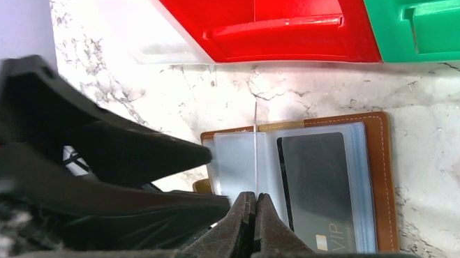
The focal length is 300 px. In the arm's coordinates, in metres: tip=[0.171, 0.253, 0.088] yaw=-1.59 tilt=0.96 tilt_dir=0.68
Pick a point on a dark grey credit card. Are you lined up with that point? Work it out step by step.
Dark grey credit card: pixel (313, 154)
Going straight down, the gripper lands at: (327, 176)
Gap right in the image ≈ -0.010 m
Gap up in the image ≈ 0.013 m
Image right, in the arm's axes = (cos(yaw), sin(yaw)) = (cos(-1.59), sin(-1.59)) = (-0.019, -1.000)
Image up, in the arm's axes = (-sin(yaw), cos(yaw)) = (1.000, -0.019)
Move = gap right × image right + gap up × image up = -0.010 × (-0.019, -1.000) + 0.013 × (1.000, -0.019) = (0.013, 0.010) m
Target = tip + move = (0.171, 0.253) + (0.013, 0.010) = (0.184, 0.263) m
Distance to move = √(0.013² + 0.010²) = 0.016 m
Lined up (within 0.02 m)? 0.016 < 0.02, so yes
